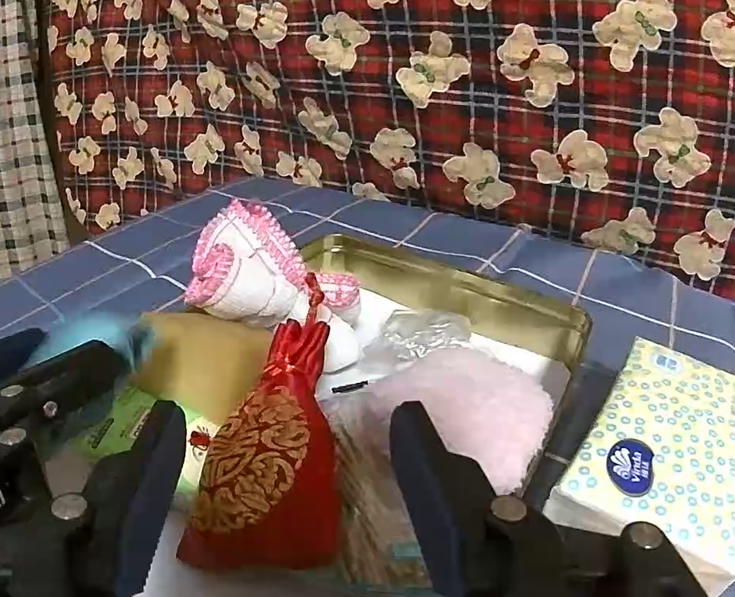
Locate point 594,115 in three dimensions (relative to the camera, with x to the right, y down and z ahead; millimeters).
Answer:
(209, -159, 383)

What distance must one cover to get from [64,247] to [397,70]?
76.1 centimetres

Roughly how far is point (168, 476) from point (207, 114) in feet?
2.173

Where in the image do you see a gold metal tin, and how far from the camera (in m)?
(447,280), 0.318 m

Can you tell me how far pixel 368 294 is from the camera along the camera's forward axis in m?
0.353

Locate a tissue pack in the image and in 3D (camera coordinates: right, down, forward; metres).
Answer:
[669,455], at (0.130, 0.065, 0.170)

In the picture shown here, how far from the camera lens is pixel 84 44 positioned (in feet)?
2.200

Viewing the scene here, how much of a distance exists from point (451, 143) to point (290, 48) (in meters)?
0.210

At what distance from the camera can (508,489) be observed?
162 millimetres

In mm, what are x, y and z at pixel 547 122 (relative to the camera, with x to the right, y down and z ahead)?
(170, -157, 408)

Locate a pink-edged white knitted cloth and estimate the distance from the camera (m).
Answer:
(248, 270), 0.241 m

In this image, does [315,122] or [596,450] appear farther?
[315,122]

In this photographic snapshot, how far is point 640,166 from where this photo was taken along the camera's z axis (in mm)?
385

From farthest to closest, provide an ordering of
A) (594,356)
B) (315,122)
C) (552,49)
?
(315,122), (552,49), (594,356)

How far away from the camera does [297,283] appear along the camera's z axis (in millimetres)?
255

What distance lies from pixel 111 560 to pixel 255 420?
0.370 feet

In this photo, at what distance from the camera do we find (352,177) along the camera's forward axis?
57.7 centimetres

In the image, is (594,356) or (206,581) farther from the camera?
(594,356)

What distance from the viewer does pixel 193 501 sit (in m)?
0.166

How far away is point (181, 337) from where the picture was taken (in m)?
0.219

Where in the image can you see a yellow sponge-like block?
[207, 360]
